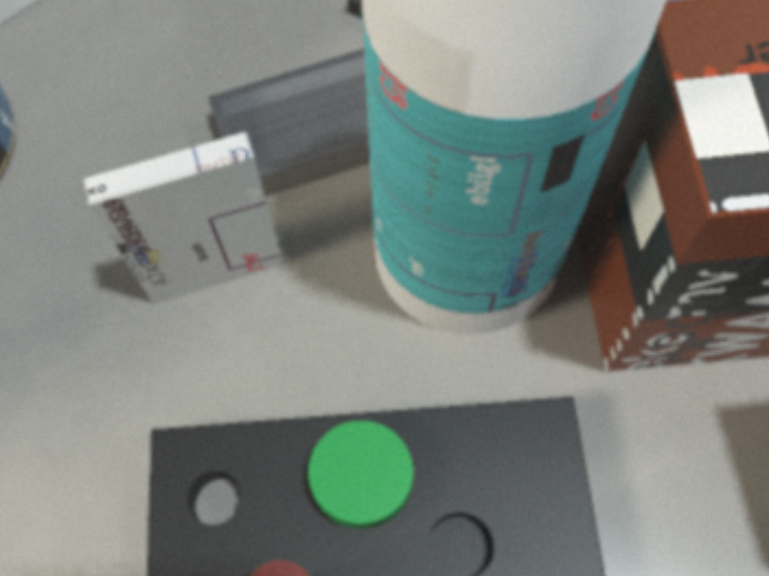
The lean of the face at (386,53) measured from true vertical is 0°.
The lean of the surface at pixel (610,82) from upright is 0°.
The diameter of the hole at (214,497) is 1.5 centimeters.
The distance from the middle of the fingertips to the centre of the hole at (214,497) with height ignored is 5.3 centimeters.
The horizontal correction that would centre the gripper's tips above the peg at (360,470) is 5.4 centimeters.
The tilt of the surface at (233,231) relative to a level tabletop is 90°.
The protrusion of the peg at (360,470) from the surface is 0.9 centimeters.
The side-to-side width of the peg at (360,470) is 2.7 centimeters.
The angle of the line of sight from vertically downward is 26°.
